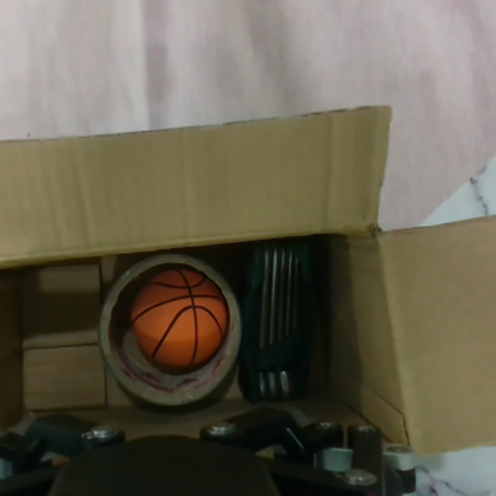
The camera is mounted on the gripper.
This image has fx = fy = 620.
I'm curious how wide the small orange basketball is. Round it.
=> Somewhere near 6 cm.
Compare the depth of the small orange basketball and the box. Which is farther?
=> I'd go with the small orange basketball.
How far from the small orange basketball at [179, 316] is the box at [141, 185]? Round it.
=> ~12 cm
